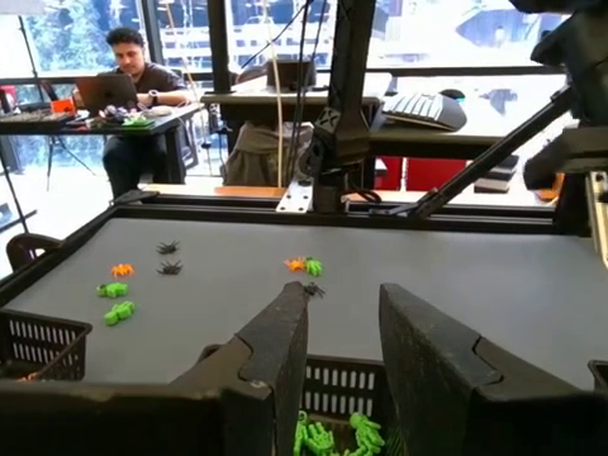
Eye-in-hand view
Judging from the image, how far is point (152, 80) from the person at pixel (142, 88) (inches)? roughly 3 inches
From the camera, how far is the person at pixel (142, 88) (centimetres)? roughly 242 centimetres
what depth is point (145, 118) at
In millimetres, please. roughly 2049 millimetres
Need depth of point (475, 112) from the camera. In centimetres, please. roughly 122 centimetres
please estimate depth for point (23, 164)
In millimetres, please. roughly 3372 millimetres
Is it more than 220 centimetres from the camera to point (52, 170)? yep
